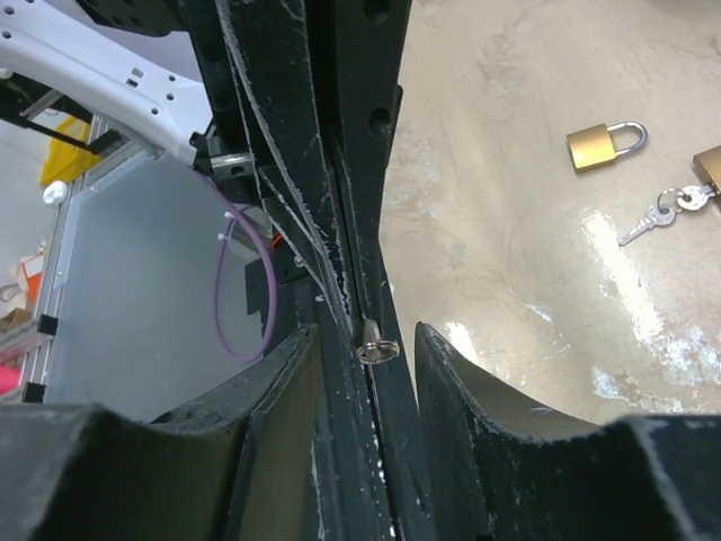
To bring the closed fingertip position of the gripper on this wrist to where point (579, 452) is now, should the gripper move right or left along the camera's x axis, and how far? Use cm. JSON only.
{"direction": "right", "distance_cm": 2.0}

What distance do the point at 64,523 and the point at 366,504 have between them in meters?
0.364

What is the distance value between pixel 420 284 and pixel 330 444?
16.4 centimetres

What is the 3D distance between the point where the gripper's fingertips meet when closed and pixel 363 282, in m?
0.017

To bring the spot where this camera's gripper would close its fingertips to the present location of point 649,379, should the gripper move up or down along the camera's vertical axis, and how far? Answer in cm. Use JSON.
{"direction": "down", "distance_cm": 5.1}

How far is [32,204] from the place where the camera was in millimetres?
2468

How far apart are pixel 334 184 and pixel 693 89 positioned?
0.367 m

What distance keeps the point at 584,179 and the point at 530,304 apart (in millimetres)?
118

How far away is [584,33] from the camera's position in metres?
0.427

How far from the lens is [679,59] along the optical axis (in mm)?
370

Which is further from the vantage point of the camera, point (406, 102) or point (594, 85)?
point (406, 102)

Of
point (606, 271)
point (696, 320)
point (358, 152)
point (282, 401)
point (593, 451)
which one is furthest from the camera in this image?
point (606, 271)

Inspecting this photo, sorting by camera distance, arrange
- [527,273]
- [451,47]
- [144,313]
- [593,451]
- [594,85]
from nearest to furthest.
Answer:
[593,451]
[527,273]
[594,85]
[451,47]
[144,313]

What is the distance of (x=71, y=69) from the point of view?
346 millimetres

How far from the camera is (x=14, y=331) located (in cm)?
68.1

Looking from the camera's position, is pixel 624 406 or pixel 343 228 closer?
pixel 343 228

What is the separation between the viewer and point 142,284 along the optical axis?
61.5 cm

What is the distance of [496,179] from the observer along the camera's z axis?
0.413 m

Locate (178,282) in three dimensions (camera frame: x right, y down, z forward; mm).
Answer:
(-249, 6, 577)

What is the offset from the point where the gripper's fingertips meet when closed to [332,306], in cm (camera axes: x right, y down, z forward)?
(-1.2, -0.7, 1.9)

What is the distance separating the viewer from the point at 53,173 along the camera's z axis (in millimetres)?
2471

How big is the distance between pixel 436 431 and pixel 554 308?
279 millimetres

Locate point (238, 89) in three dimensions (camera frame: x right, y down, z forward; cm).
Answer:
(-4.1, -5.9, 13.9)

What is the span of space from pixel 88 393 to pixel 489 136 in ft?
1.935

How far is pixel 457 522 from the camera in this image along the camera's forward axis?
0.254 ft

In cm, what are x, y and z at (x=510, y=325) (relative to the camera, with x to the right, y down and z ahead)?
(11.4, 3.8, 35.7)

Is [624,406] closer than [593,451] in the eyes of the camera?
No
